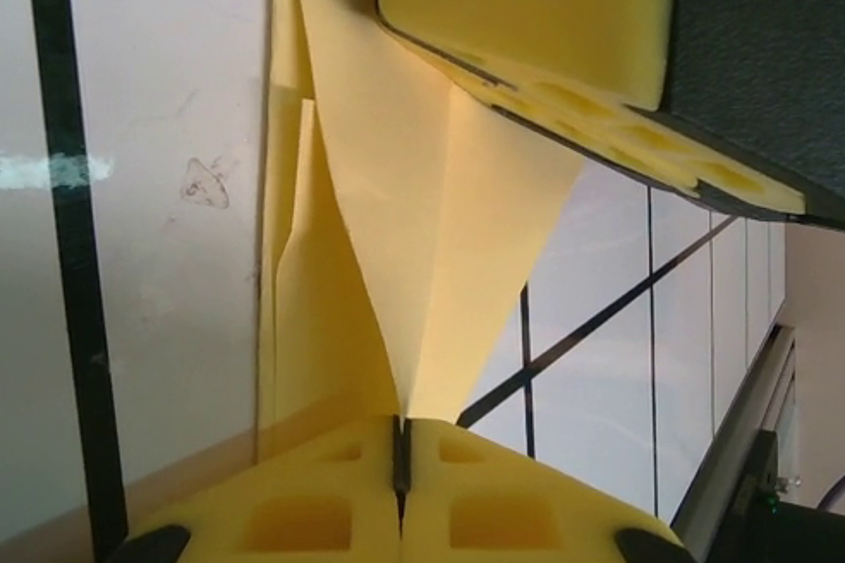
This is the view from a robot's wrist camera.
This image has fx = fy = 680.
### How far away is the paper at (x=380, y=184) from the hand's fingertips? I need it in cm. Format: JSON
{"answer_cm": 3.8}

